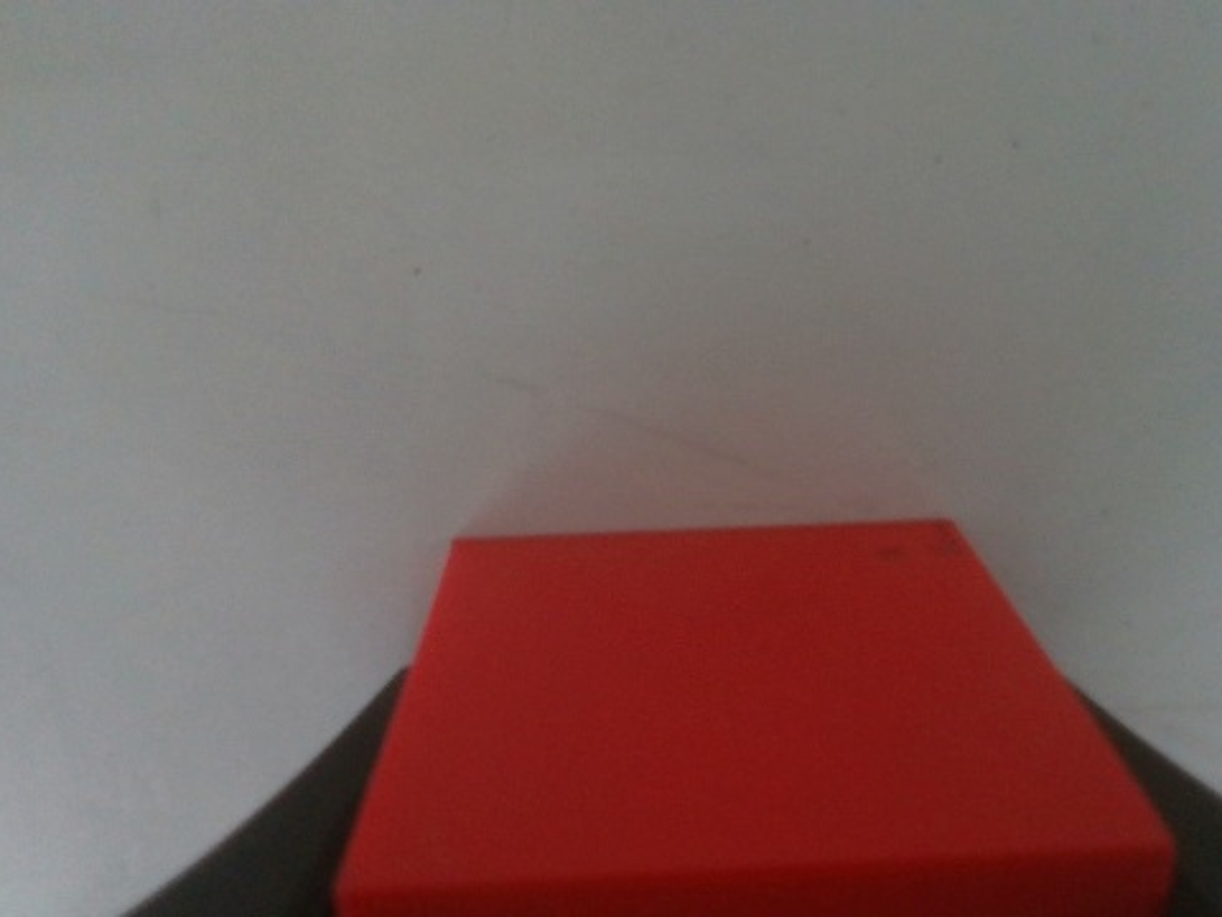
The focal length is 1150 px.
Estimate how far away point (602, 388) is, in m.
0.115
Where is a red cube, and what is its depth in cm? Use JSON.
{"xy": [737, 722], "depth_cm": 8.7}
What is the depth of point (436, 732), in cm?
8.7
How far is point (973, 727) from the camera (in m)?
0.089
